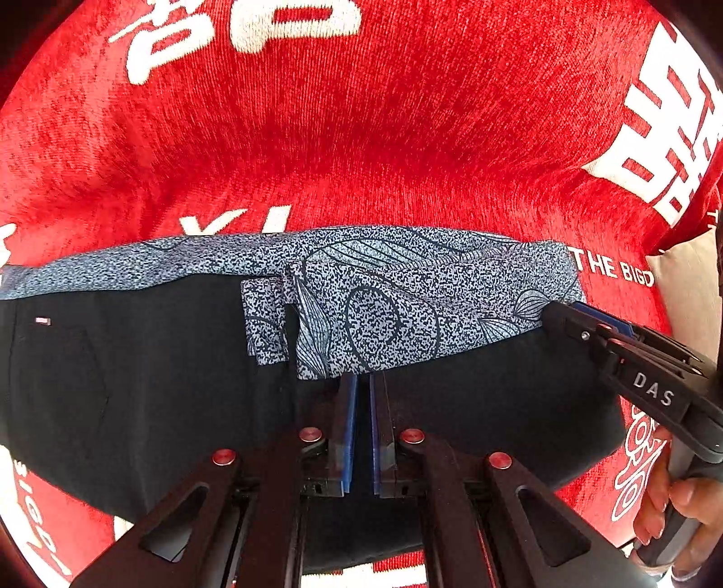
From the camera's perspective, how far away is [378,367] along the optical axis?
0.392 ft

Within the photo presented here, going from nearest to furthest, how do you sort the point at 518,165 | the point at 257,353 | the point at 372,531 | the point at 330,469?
the point at 330,469
the point at 372,531
the point at 257,353
the point at 518,165

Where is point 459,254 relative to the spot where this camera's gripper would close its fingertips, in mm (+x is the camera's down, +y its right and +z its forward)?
(-63, 52, 10)

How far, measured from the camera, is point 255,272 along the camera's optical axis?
134 millimetres

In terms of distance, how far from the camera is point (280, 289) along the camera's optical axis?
0.408 feet

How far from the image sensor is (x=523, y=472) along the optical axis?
5.6 centimetres

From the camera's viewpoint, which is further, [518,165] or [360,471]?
[518,165]

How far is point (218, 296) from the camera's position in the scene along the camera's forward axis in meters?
0.133

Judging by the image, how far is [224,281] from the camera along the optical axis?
138 mm

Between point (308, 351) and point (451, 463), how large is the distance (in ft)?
0.237

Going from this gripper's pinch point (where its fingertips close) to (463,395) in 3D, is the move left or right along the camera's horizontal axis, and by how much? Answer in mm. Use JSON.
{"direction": "right", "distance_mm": 47}

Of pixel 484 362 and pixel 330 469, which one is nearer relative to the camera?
pixel 330 469

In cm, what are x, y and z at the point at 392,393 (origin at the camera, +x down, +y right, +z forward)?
(3.7, 1.3, 11.7)

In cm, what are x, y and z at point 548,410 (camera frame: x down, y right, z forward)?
(5.5, 10.2, 12.1)

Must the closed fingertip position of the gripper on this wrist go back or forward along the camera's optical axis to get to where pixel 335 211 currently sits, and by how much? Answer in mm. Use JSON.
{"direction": "forward", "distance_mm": 47}

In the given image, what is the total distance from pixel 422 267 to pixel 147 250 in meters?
0.167

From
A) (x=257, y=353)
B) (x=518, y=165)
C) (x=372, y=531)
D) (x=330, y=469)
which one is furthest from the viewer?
(x=518, y=165)

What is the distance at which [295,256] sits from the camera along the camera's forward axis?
0.136 m

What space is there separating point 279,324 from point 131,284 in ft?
0.368

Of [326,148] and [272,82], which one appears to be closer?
[272,82]

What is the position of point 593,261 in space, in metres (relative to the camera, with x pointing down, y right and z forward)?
(-0.044, 0.217, 0.195)

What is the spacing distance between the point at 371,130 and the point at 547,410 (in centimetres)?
18.6

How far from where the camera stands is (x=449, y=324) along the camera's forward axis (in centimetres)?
12.5

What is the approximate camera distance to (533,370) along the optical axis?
127 millimetres

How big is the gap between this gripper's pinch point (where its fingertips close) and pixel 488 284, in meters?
0.080

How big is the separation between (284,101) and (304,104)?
11 millimetres

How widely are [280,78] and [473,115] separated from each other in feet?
0.351
